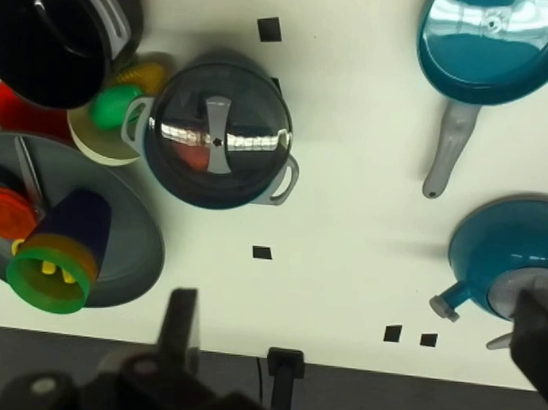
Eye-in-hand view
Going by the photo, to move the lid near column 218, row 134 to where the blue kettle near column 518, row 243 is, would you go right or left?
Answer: right
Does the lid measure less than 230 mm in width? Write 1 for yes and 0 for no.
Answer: 1
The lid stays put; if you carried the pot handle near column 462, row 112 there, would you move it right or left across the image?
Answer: left
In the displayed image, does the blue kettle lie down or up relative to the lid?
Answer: down
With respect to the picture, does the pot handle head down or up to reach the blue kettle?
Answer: down
